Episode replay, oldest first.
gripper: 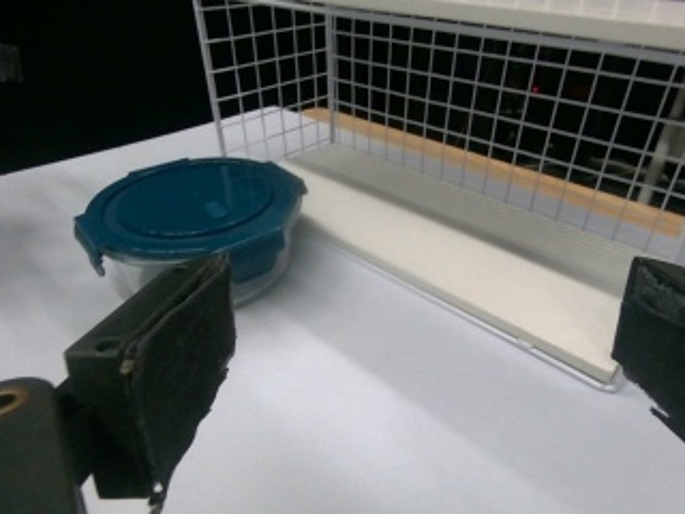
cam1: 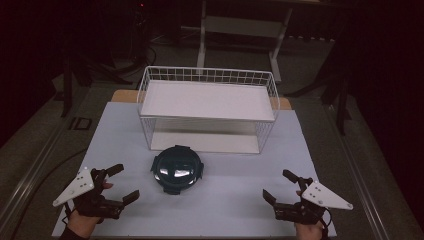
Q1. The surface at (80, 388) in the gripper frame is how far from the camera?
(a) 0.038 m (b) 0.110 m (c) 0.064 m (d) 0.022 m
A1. c

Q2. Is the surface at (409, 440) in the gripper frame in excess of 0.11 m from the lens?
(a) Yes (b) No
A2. a

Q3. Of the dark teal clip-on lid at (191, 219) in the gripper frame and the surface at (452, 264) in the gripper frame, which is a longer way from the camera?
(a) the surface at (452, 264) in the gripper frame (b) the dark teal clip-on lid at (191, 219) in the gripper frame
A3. a

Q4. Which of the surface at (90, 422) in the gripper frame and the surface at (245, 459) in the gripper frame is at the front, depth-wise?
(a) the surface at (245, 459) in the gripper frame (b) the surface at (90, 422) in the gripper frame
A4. b

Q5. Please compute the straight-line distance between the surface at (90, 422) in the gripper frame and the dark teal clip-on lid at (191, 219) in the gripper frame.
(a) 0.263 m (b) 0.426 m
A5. a

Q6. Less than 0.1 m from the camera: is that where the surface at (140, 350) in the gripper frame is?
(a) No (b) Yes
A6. b

